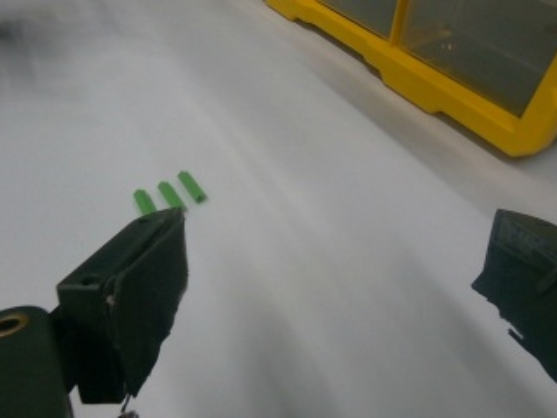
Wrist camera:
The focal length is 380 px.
how far away is the spot at <500, 134> from the spot at <201, 47>
Measure in cm. No need to be exact.
26 centimeters
The spot at <505, 26> from the spot at <296, 368>, distance? Measure in cm. No need to be exact.
22 centimeters
Estimate how far from the lens the spot at <505, 26> is. Measure in cm. No need to be exact.
21 centimeters
Compute the depth of the spot at <296, 368> in camera coordinates. Measure in cm. No need to be exact.
16 centimeters
What's the camera's distance to the spot at <489, 77>? Measure in cm. No need to be exact.
23 centimeters
